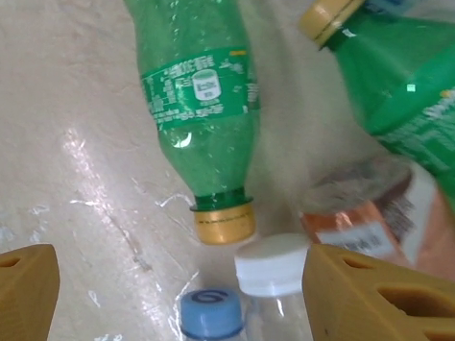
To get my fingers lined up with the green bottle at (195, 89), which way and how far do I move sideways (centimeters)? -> Around 0.6 cm right.
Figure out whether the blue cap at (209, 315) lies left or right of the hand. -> Right!
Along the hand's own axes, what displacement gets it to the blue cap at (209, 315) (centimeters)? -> The gripper should go 1.4 cm right, 9.3 cm down and 5.4 cm forward.
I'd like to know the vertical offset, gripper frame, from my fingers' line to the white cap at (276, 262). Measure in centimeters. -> Jog 5.7 cm down.
